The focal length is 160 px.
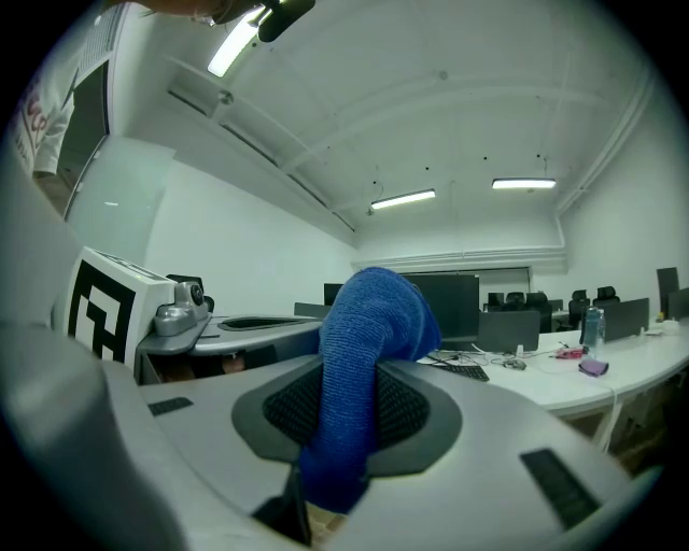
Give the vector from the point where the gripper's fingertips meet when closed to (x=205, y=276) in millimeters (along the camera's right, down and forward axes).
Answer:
(-1688, -53, 1463)

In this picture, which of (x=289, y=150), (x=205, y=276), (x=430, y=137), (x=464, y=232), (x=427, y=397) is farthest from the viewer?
(x=464, y=232)

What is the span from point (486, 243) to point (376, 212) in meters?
2.66

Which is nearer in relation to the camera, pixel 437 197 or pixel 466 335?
pixel 466 335

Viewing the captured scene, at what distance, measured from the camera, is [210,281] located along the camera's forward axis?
1.62 metres

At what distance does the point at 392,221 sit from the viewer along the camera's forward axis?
404.1cm

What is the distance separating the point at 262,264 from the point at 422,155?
3.13 metres

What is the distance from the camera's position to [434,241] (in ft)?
11.19

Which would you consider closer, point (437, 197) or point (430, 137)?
point (430, 137)

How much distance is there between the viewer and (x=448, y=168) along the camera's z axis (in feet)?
7.67

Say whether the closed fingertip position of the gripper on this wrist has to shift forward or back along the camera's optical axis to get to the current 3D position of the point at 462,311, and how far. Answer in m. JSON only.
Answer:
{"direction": "forward", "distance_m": 0.622}

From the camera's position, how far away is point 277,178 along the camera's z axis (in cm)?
259.1

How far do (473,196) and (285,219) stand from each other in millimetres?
3905

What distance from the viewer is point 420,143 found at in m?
2.00

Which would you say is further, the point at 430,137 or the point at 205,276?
the point at 430,137

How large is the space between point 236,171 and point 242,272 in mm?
1551

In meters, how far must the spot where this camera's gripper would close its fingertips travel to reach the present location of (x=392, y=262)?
3.97

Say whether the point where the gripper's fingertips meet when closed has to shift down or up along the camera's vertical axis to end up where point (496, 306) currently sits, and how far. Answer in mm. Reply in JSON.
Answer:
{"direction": "down", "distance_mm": 521}

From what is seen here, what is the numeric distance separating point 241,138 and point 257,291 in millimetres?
2480

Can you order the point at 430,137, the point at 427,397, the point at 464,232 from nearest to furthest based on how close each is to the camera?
1. the point at 427,397
2. the point at 430,137
3. the point at 464,232

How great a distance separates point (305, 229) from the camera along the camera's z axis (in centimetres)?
308.5

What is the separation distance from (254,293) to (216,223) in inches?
42.15

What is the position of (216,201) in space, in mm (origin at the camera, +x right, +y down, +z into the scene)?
(-1727, -983, 1696)

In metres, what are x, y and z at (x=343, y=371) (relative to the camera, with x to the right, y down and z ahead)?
(-0.002, 0.055, 0.085)

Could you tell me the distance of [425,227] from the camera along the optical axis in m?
3.53

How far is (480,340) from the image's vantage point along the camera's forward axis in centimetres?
76.1

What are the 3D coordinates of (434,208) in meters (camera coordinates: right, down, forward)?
(2.053, -1.610, 3.427)
